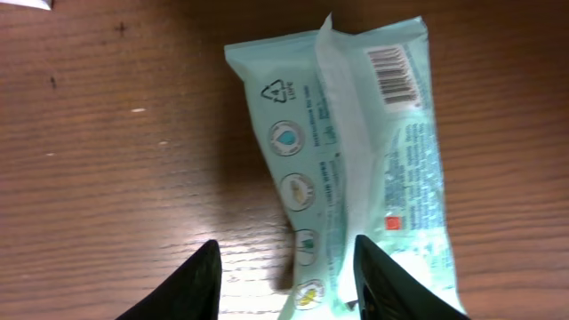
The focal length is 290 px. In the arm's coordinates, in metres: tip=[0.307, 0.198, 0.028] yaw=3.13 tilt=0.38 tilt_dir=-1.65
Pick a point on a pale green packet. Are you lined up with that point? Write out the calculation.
Pale green packet: at (374, 67)
Spot straight below the gripper: (279, 228)
Offset right in the picture ≈ 0.036 m
Offset up in the picture ≈ 0.070 m
Picture right, in the arm's axes = (cos(yaw), sin(yaw)) = (cos(3.13), sin(3.13)) = (-1.000, 0.012)
Picture up, in the arm's axes = (-sin(yaw), cos(yaw)) = (-0.012, -1.000)
Move = offset right * picture right + offset up * picture up = 0.036 * (-1.000, 0.012) + 0.070 * (-0.012, -1.000) = (-0.037, -0.070) m
Goal = tip + move = (0.307, 0.198) + (-0.037, -0.070) = (0.270, 0.128) m
Distance to move = sqrt((-0.037)^2 + (-0.070)^2) = 0.079 m
Lined up (within 0.02 m)? 0.079 >= 0.02, so no
